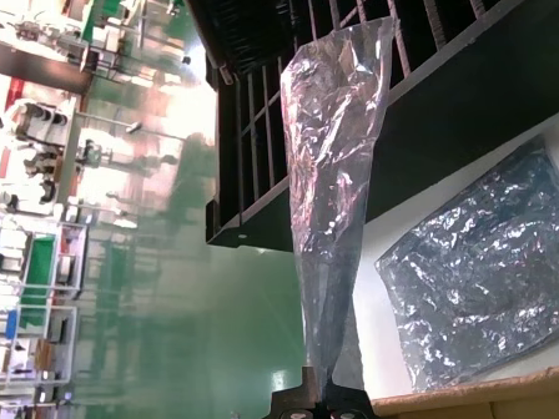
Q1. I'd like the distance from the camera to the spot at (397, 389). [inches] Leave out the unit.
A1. 20.7

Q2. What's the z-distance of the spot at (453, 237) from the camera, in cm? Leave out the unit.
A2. 49.0

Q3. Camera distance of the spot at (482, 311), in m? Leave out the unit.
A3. 0.449

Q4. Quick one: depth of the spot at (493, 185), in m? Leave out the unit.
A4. 0.462

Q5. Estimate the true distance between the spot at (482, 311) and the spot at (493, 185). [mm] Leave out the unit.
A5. 120

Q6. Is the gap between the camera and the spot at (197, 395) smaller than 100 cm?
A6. no

